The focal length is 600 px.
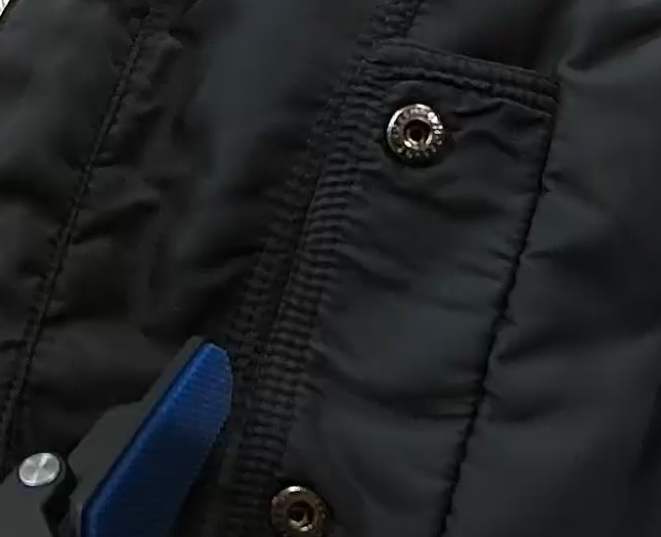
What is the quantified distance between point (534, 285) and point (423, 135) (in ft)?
0.125

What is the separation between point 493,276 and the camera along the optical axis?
0.117 meters

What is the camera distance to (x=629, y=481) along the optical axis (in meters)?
0.107

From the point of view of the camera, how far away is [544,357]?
0.114 m

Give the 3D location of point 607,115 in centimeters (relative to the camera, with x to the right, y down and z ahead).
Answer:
(6.0, -3.3, 11.9)

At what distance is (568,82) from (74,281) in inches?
4.46

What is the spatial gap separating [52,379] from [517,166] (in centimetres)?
10.4

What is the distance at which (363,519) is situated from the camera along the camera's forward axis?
11.2 cm

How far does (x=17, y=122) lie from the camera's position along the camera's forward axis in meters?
0.111

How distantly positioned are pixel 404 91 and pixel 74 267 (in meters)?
0.078

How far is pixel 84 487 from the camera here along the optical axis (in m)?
0.077

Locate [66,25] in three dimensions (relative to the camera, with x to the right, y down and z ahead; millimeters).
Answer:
(-62, -50, 118)

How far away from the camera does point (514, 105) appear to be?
0.394 ft

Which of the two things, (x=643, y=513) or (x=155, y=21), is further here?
(x=155, y=21)

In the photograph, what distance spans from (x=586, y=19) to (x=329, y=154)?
0.223 feet

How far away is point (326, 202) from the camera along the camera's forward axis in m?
0.122

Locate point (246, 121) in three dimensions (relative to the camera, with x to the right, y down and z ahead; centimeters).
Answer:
(-1.8, -3.0, 12.3)

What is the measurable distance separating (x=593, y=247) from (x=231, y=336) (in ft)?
0.252

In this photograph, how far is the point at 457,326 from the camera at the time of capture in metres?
0.117
